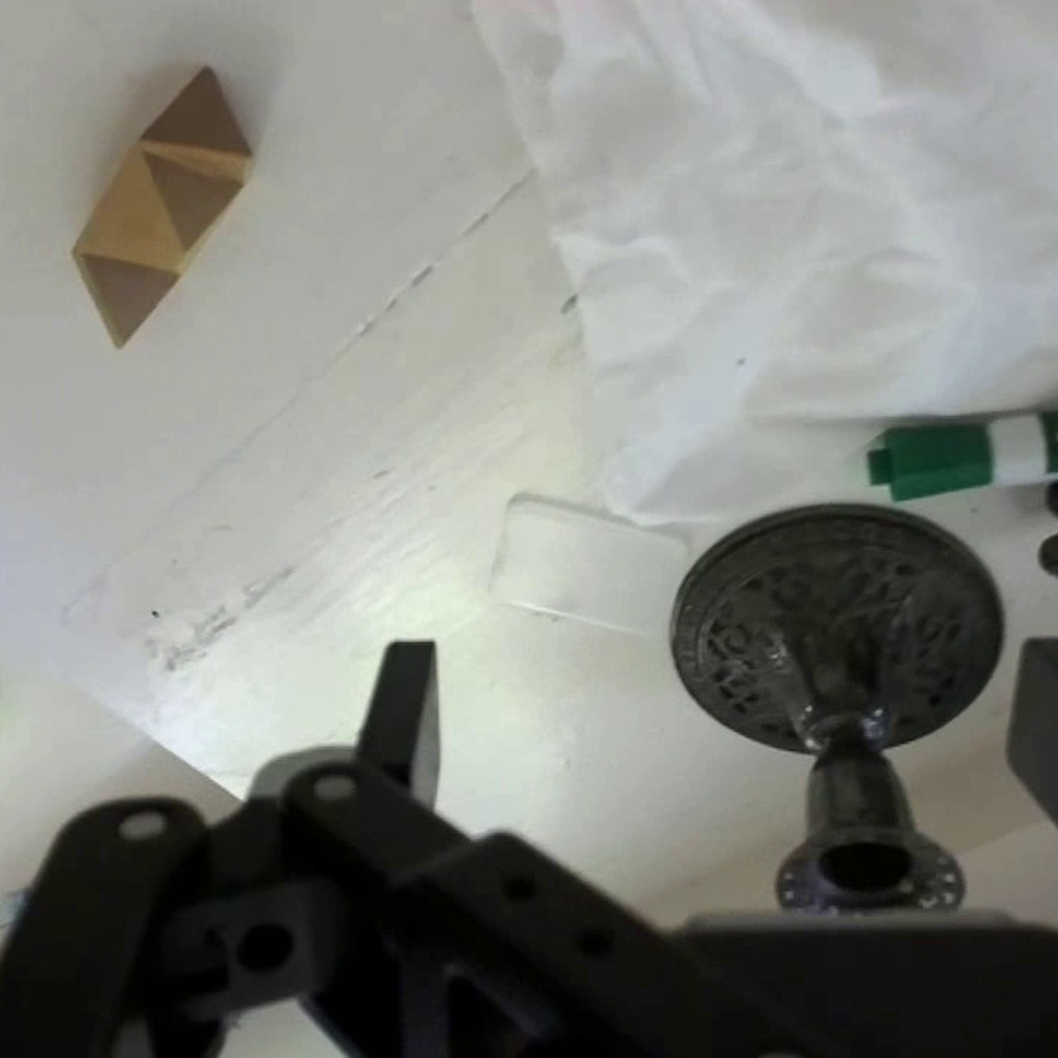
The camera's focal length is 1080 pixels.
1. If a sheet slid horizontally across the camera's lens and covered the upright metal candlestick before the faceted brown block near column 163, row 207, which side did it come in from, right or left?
right
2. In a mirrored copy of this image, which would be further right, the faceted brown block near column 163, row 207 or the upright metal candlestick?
the faceted brown block
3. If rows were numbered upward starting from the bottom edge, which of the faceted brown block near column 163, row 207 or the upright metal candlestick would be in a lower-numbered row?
the upright metal candlestick
